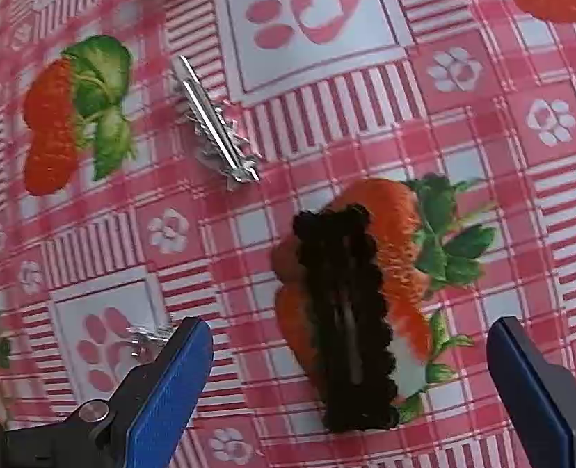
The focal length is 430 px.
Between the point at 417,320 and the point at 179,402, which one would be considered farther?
the point at 417,320

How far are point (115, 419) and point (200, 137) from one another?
122 millimetres

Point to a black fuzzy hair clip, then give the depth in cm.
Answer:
(339,267), 14.7 cm

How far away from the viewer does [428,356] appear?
14.3 centimetres

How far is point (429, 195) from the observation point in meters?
0.144

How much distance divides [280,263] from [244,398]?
58 millimetres

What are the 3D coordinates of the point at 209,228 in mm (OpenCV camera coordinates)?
(-32, -2, 170)

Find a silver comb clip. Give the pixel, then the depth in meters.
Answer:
[214, 127], 0.163 meters

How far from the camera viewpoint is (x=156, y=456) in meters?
0.077

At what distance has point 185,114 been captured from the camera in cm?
17.4

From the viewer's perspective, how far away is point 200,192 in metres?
0.171

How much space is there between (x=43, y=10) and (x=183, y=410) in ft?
0.827

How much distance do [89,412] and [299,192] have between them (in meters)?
0.107

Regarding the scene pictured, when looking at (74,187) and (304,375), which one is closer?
(304,375)

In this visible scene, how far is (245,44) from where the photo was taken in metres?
0.166

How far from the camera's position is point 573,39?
127mm

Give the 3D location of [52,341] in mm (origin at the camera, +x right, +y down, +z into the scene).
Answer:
(-127, 57, 199)

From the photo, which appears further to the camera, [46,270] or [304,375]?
[46,270]

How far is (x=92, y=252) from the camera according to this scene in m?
0.188
